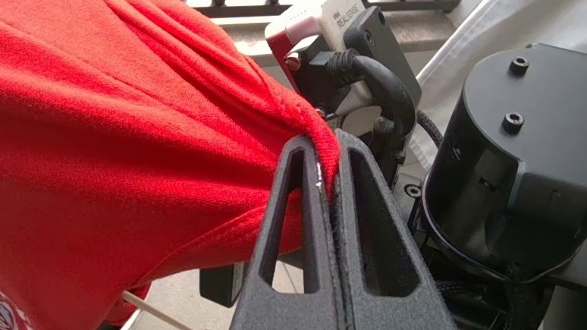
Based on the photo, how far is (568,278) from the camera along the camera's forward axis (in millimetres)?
207

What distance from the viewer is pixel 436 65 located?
79.8 cm

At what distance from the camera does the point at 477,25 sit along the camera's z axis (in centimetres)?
72.4

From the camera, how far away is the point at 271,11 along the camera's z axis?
1.041m

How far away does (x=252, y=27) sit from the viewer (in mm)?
1062

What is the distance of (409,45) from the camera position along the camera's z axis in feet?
4.163
